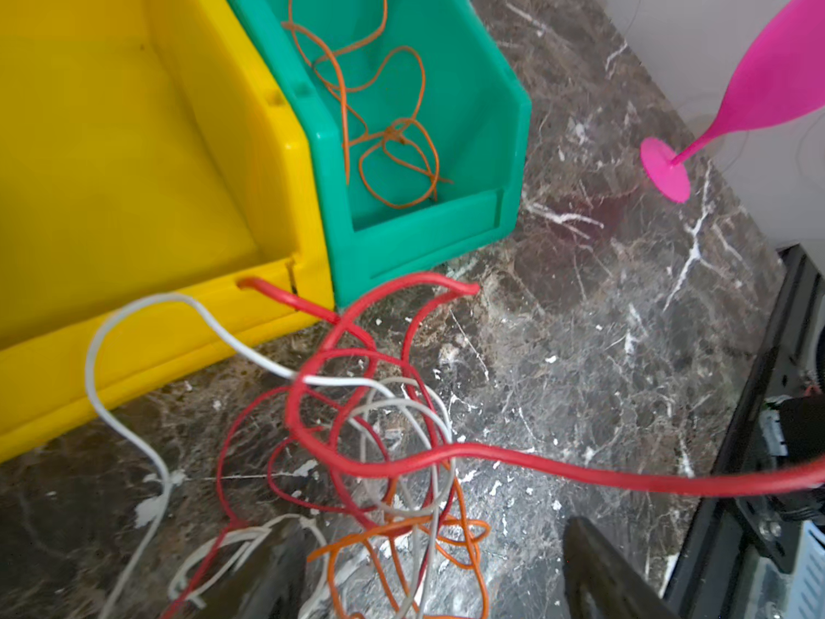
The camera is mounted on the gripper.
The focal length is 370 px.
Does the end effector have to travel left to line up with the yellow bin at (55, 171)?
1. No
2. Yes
2
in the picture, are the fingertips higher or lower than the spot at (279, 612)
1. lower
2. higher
2
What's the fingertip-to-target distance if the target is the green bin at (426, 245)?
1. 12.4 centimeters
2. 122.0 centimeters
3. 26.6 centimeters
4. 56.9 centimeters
1
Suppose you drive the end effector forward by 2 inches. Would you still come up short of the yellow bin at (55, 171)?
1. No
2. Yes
2
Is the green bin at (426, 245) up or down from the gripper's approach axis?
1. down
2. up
2
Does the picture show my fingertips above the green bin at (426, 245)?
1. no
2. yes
1
